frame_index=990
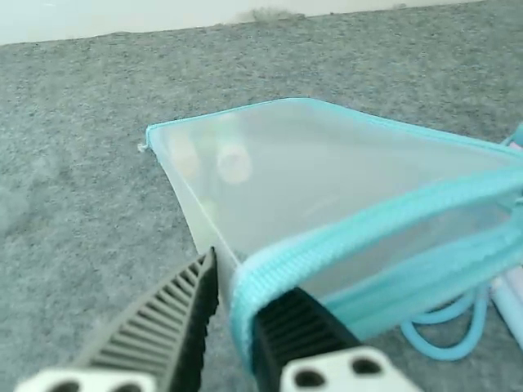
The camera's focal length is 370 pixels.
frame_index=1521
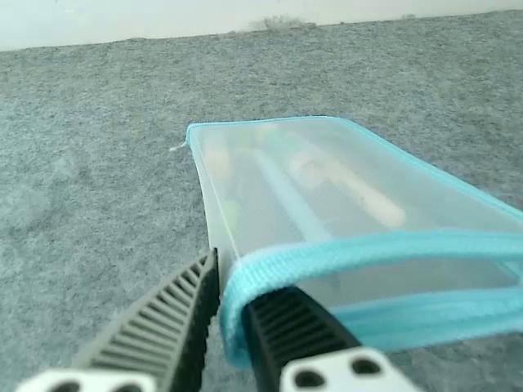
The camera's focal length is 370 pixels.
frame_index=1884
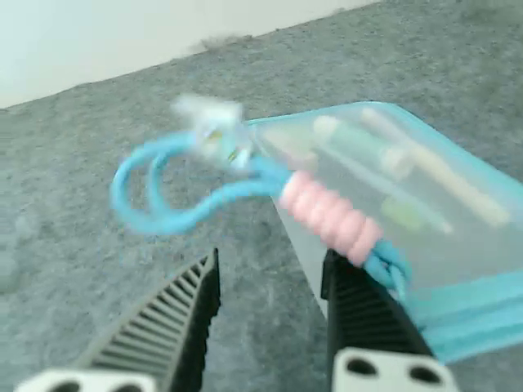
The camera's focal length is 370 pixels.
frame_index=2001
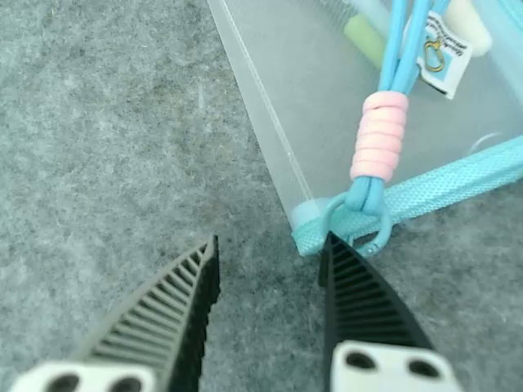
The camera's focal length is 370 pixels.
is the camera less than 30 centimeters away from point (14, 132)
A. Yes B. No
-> A
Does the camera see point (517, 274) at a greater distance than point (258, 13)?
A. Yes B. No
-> B
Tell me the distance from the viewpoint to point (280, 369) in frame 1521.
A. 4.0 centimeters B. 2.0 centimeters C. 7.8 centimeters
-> C
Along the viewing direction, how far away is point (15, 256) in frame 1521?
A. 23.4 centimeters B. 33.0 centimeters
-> A
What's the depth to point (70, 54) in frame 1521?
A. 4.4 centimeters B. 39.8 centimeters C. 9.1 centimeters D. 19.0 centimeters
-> B
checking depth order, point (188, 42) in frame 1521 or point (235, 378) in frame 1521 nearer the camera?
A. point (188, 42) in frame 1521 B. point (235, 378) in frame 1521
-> B
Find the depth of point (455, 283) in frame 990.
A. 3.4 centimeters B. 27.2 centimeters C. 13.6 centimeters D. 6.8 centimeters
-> C
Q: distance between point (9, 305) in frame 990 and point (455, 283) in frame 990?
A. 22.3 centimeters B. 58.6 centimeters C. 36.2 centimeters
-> A
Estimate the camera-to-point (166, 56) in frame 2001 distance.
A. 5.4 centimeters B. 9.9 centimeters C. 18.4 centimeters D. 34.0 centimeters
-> C
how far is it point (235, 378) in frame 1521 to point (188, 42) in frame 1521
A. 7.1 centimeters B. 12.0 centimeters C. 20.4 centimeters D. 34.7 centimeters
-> D
